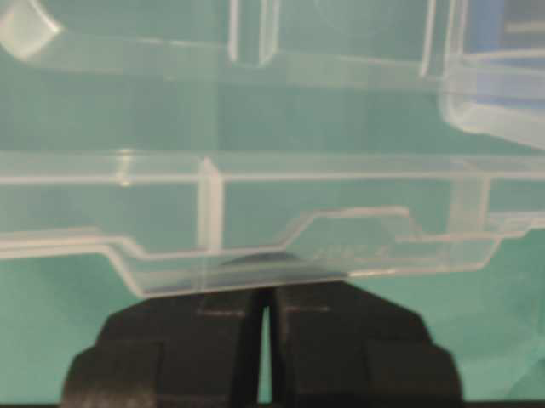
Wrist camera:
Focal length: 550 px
camera depth of pixel [444, 330] (centimeters): 40.6
pixel [63, 275] depth value (centimeters): 35.3
farther of pixel [474, 381] and pixel [65, 303]: pixel [474, 381]
pixel [75, 338] depth value (centimeters): 36.7
